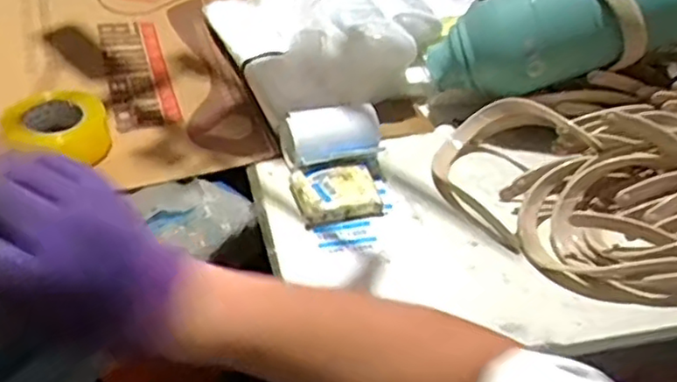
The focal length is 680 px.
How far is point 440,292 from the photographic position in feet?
2.47

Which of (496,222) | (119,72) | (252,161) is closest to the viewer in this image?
(496,222)

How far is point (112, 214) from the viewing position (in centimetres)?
34.1

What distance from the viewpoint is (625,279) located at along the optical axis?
0.76 m

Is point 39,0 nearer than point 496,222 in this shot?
No

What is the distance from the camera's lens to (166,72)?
1085 mm

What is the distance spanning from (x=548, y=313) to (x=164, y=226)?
45.6 centimetres

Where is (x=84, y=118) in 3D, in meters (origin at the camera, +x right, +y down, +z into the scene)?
(-0.341, -0.097, 0.918)

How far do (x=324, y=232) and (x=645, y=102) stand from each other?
463mm

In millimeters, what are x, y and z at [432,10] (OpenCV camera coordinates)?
(157, -302, 1143)

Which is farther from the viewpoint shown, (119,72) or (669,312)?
(119,72)

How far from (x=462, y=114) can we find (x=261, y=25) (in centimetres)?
37.7

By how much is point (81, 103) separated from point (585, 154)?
661 millimetres

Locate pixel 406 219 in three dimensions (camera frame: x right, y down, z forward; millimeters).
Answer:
(84, 35, 846)

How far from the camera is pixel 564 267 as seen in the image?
2.568 feet

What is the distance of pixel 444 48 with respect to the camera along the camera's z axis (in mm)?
971

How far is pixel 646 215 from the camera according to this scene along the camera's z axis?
2.489 feet

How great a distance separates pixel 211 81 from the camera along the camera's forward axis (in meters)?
1.07

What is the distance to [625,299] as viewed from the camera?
75.5cm

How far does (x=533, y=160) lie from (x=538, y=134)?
1.94 inches

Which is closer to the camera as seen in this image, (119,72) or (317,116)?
(317,116)

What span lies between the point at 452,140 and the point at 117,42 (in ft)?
1.92

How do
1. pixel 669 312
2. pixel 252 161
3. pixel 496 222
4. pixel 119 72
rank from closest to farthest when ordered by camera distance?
pixel 669 312 < pixel 496 222 < pixel 252 161 < pixel 119 72
